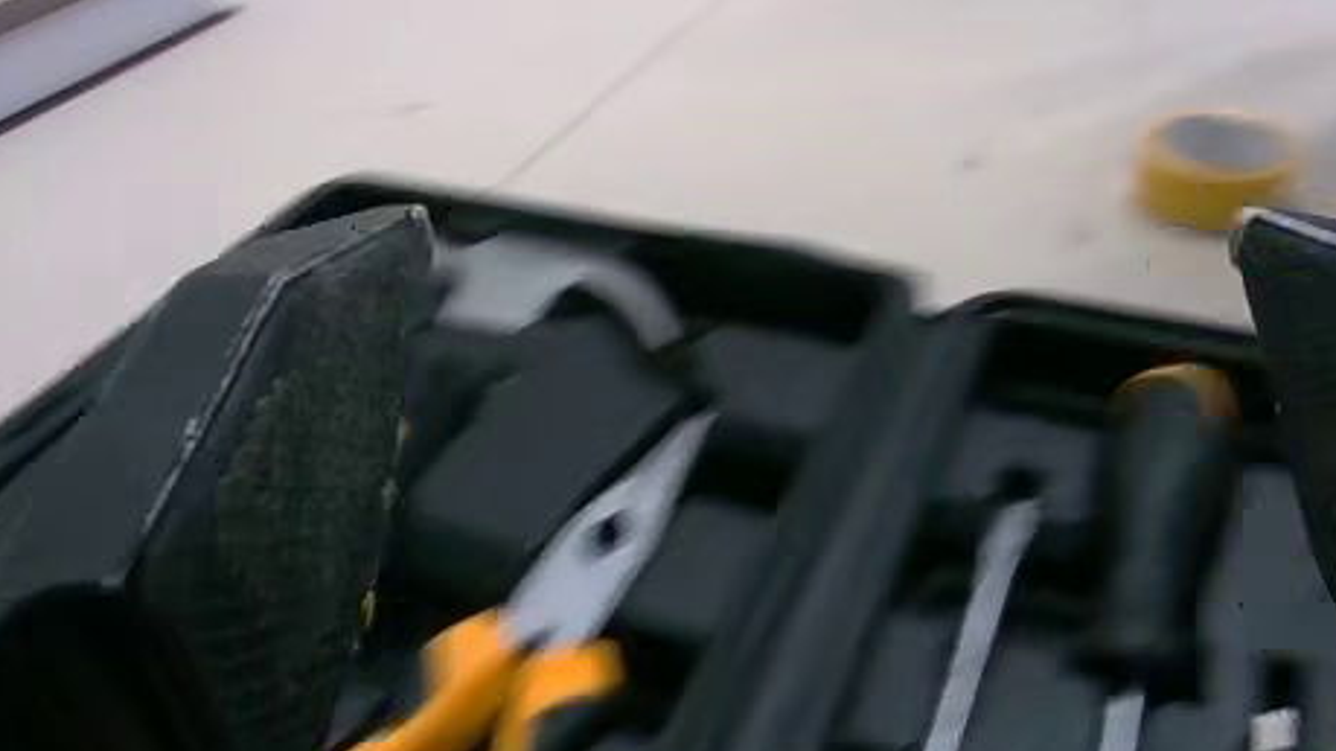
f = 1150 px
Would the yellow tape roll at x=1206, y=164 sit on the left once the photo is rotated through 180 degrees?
Yes.
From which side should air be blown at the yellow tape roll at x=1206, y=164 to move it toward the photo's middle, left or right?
Right.
